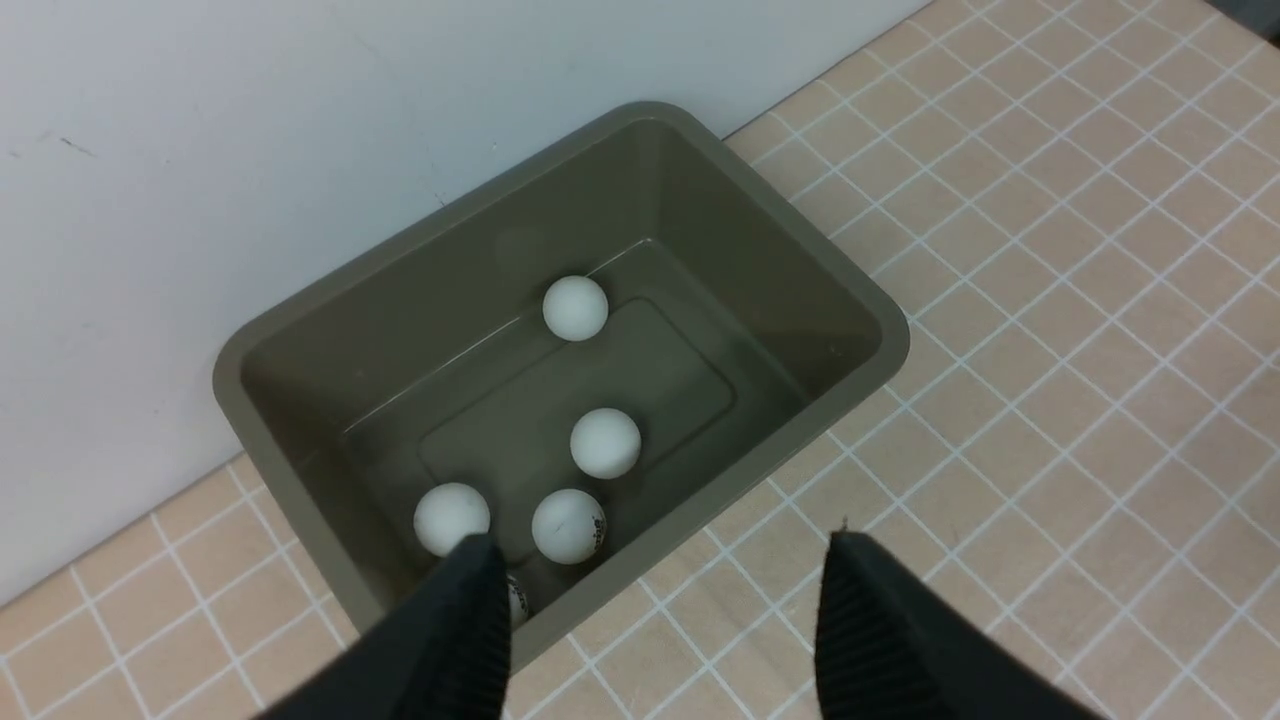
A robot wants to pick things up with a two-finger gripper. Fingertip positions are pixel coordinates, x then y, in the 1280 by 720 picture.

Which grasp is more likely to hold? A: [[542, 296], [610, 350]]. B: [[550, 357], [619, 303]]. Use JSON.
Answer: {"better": "B", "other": "blocked"}

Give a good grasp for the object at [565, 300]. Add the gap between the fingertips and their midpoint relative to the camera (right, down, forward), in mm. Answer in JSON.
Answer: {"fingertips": [[550, 359], [619, 298]], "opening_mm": 60, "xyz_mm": [-36, -27, 560]}

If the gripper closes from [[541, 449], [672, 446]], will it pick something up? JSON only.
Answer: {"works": true}

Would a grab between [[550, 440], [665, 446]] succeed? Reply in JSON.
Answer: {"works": true}

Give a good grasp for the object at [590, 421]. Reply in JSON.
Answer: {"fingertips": [[555, 462], [658, 450]]}

